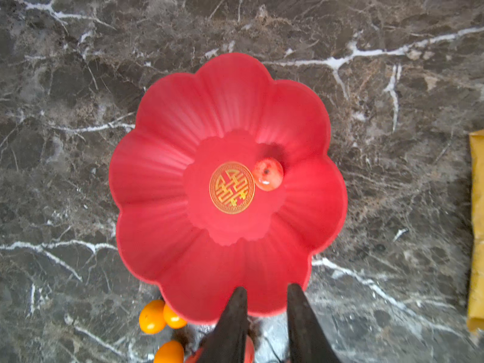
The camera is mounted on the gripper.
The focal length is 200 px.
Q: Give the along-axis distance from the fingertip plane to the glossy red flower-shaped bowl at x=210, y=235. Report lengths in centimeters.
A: Roughly 13.7 cm.
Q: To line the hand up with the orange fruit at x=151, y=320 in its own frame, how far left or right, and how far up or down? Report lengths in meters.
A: 0.135 m left / 0.153 m down.
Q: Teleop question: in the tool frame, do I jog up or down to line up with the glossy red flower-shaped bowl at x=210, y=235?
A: Down.
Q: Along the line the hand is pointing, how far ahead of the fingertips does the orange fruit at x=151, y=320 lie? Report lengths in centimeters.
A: Roughly 7.9 cm.
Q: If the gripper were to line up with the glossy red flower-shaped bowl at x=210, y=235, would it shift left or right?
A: Left.
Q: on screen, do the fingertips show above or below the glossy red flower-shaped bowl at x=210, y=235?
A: Below.
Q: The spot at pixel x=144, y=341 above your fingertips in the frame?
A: No.
